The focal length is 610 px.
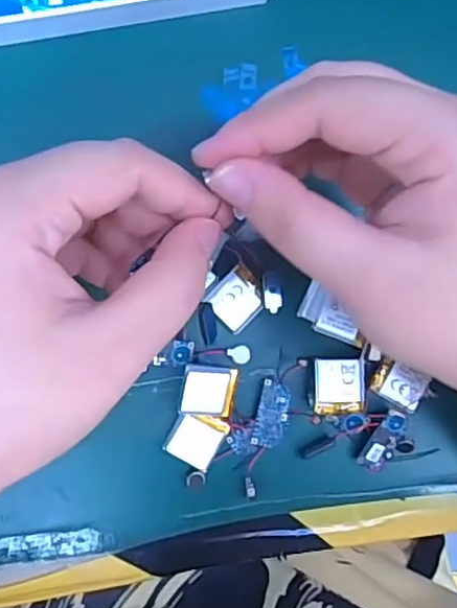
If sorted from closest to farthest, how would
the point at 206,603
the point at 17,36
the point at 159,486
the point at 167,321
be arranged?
the point at 167,321 < the point at 17,36 < the point at 159,486 < the point at 206,603

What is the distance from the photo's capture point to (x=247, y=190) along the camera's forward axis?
176 mm

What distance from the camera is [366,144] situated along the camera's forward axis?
169 mm

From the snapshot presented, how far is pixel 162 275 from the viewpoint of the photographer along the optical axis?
16.9 centimetres

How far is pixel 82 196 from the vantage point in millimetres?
159

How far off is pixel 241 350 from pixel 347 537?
9.7 cm

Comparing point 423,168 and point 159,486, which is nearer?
point 423,168

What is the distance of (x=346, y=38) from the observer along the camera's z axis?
0.905 feet

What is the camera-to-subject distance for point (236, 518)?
266 mm

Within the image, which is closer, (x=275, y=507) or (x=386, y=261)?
(x=386, y=261)

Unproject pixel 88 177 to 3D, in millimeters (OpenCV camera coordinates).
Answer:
(-38, -34, 159)

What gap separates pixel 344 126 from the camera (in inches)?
6.63

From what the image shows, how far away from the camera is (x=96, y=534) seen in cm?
25.7

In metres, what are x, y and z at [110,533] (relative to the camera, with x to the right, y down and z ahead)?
(-0.051, 0.097, 0.259)

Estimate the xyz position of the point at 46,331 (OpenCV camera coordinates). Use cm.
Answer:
(-4.7, 0.7, 15.3)

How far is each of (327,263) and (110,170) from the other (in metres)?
0.07

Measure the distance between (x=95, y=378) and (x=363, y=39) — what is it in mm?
205

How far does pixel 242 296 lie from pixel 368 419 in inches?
3.07

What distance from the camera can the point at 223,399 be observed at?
0.25 meters

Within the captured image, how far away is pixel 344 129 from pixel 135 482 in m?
0.17

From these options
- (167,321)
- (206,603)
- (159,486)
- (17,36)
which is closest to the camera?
(167,321)

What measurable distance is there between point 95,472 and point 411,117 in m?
0.18

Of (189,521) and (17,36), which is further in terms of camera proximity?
(189,521)
